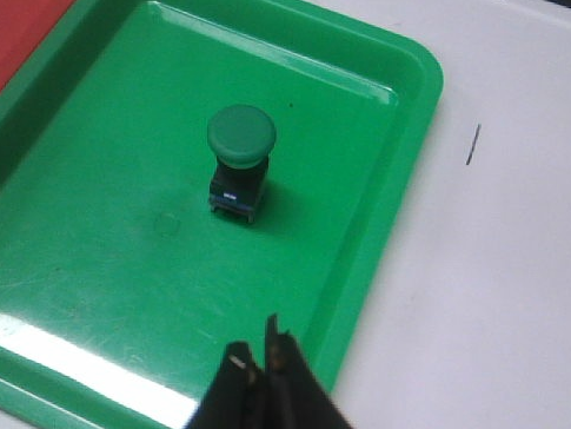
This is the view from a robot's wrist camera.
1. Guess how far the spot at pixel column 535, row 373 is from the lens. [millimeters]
It's 346 mm away.
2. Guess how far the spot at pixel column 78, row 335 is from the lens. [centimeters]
I'd say 32.4 cm.
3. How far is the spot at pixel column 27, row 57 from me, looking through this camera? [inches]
Depth: 15.0 in.
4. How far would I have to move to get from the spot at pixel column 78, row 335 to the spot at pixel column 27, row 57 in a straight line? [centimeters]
About 19.1 cm, straight-line.
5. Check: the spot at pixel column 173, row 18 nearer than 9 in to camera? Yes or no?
No.
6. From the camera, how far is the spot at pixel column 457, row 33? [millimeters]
469 mm or so.
